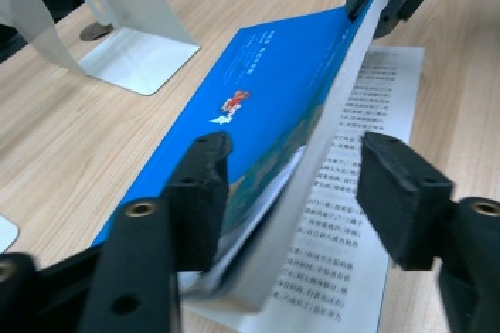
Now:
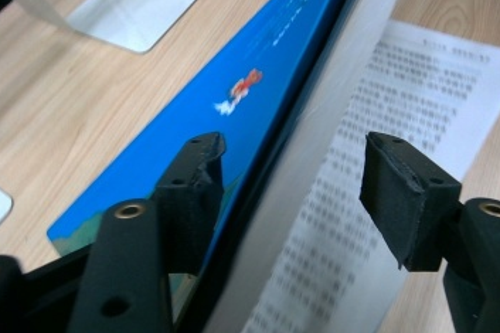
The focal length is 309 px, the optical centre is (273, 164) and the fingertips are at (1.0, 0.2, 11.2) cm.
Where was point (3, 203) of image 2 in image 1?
[9, 232]
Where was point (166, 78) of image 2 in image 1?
[170, 118]
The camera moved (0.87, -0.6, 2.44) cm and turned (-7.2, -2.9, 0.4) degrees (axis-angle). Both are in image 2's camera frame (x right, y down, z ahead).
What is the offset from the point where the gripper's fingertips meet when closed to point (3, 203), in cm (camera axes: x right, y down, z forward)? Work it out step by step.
Match in image 1: (9, 232)
Lens distortion: small
Corrected for the turn = (9, 232) rotated by (7.2, 2.9, -0.4) degrees = (40, 192)
Shift in x = 40 - 3 = 37 px
Pixels from centre = 40 - 273 = -233 px
Depth = (focal length * move right - pixels from centre * move ahead) / shift = (309 * 0.87 - (-233) * 2.44) / 37 = (268.83 - (-568.52)) / 37 = 837.35 / 37 = 22.6 cm
Right of the camera ~ -20.0 cm
Down from the camera ~ 2.9 cm
Offset = (right, down, depth) - fingertips = (-20.0, 2.9, 22.6) - (1.0, 0.2, 11.2) = (-21.0, 2.7, 11.4) cm
Between the fingers? no
